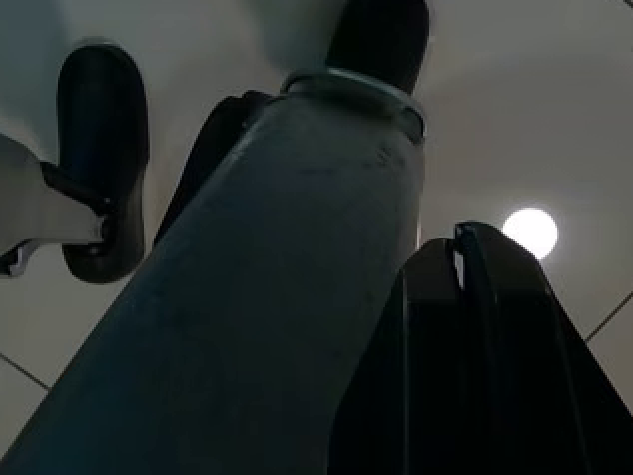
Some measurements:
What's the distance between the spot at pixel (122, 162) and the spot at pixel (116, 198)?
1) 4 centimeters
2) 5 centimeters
1
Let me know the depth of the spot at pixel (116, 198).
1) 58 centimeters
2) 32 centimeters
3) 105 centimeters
1
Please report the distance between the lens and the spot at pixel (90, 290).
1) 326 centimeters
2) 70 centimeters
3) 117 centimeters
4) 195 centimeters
2
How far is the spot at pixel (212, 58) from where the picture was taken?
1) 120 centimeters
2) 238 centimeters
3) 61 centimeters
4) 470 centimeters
3
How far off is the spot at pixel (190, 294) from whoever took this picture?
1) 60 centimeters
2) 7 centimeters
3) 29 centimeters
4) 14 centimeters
4
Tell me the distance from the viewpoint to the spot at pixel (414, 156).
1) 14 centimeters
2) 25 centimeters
2
